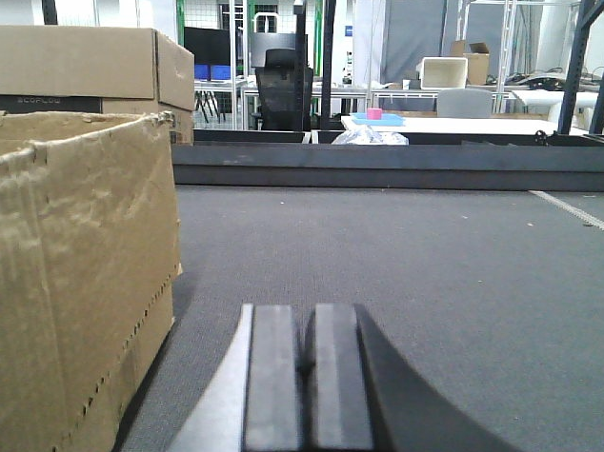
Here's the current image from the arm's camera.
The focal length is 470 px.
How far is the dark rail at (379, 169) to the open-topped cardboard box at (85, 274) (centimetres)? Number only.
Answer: 73
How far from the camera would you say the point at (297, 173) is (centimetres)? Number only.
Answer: 94
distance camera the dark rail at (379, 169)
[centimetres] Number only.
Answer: 93
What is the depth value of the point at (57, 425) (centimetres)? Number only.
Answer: 24
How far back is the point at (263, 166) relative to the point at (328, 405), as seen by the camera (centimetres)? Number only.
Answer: 87
